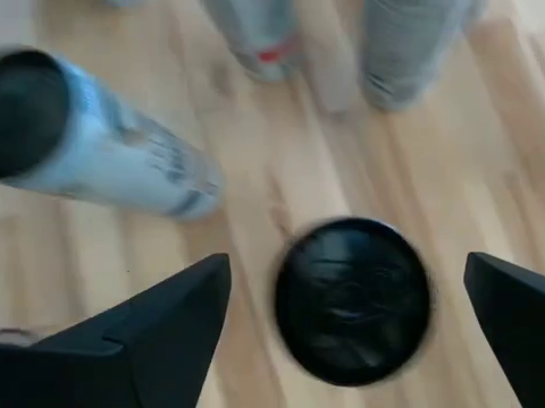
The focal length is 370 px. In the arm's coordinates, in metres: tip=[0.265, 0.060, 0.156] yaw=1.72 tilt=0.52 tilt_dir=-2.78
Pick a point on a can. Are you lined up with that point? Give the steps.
Can: pixel (55, 137)
Where the gripper would land: (354, 265)
Error right in the picture ~ -0.114 m
Error up in the picture ~ 0.048 m
Picture right, in the arm's axes = (cos(yaw), sin(yaw)) = (cos(1.72), sin(1.72)) = (-0.149, 0.989)
Picture up, in the arm's axes = (-sin(yaw), cos(yaw)) = (-0.989, -0.149)
Move = error right * picture right + error up * picture up = -0.114 * (-0.149, 0.989) + 0.048 * (-0.989, -0.149) = (-0.030, -0.120) m
Goal = tip + move = (0.265, 0.060) + (-0.030, -0.120) = (0.235, -0.060) m
Distance to move = sqrt((-0.030)**2 + (-0.120)**2) = 0.124 m
Lined up (within 0.02 m)? 0.124 >= 0.02, so no
